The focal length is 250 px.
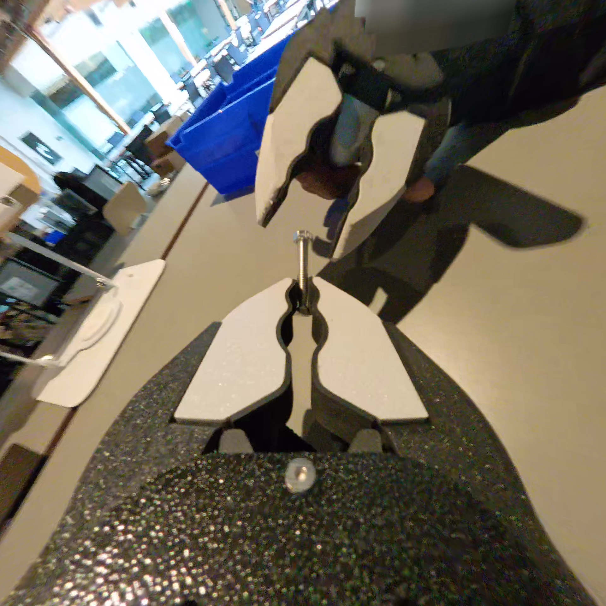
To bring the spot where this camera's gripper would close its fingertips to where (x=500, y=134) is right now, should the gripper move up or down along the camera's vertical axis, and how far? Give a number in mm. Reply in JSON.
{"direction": "up", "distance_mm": 140}

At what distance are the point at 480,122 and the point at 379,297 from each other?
20.6 centimetres

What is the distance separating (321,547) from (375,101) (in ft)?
0.654

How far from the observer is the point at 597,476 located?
102 mm

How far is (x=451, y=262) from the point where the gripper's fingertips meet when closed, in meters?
0.114

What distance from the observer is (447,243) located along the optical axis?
191 mm

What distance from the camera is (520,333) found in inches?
5.50

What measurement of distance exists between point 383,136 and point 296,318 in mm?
140

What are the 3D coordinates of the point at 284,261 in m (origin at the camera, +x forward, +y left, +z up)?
(0.268, 0.019, 0.044)

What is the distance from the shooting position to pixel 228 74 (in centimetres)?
388.9

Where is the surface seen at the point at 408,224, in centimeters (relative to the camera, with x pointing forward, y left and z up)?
(21.9, -9.1, 6.7)

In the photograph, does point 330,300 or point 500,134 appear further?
point 500,134

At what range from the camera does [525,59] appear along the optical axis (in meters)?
0.185

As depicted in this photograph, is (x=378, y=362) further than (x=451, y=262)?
No

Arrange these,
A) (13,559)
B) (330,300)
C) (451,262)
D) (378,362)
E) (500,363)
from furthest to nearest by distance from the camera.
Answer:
1. (13,559)
2. (451,262)
3. (500,363)
4. (330,300)
5. (378,362)

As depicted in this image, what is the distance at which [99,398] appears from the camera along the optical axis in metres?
0.287

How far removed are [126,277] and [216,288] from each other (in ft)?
0.794

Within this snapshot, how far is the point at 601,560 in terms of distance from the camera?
3.61 inches

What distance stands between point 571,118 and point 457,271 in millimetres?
165

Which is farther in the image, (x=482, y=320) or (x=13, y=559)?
(x=13, y=559)

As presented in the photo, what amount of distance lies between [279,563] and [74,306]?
242.9 centimetres

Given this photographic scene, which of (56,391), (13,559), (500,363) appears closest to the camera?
(500,363)

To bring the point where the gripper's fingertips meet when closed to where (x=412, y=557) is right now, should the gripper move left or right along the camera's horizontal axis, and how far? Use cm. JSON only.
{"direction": "right", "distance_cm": 1.7}

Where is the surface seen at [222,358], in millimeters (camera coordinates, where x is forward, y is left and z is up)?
(81, 25, -18)

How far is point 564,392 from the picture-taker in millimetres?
120

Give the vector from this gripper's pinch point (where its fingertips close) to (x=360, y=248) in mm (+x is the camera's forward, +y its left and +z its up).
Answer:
(85, -52, 39)

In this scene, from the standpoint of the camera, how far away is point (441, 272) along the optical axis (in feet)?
0.593
